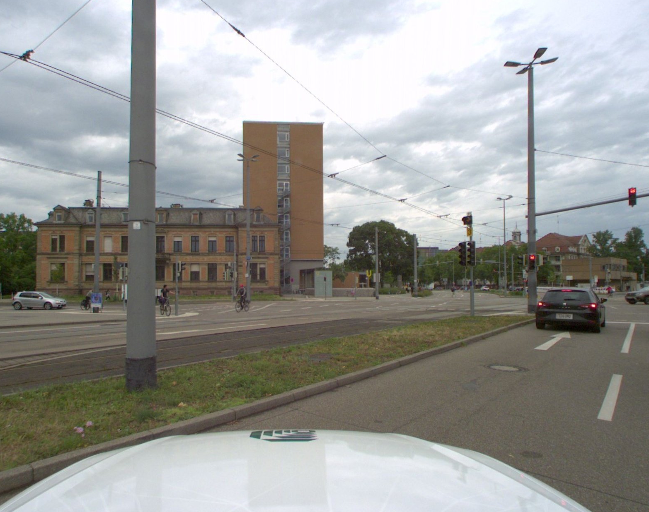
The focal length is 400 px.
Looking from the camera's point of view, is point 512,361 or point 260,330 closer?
point 512,361

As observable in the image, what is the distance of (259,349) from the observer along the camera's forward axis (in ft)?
30.7

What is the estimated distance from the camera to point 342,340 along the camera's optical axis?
9920mm

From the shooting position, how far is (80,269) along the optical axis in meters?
55.6

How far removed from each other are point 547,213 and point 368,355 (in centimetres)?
1914

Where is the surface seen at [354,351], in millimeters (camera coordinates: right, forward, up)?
(557, 8290, -1937)

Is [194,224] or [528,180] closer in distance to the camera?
[528,180]

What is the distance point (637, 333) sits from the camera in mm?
13831

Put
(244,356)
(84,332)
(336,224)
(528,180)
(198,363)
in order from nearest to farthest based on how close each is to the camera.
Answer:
1. (198,363)
2. (244,356)
3. (84,332)
4. (528,180)
5. (336,224)

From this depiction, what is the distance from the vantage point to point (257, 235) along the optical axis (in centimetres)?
6021

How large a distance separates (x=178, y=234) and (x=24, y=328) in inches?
1811

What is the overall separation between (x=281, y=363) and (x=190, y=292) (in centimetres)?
5506

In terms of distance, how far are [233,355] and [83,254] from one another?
58996 millimetres

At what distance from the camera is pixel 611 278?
82.2 meters

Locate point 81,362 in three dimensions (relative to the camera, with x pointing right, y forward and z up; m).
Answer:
(-4.79, 7.26, -2.06)

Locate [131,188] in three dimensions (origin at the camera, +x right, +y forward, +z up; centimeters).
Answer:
(-259, 513, 89)

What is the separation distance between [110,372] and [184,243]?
182ft

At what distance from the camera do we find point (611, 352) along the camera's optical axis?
968 centimetres

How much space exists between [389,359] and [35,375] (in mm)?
6209

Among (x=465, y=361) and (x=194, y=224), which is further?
(x=194, y=224)

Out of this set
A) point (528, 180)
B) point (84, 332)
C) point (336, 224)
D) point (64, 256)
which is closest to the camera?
point (84, 332)

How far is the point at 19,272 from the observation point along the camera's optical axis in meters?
70.5

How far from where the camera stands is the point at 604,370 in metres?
7.58
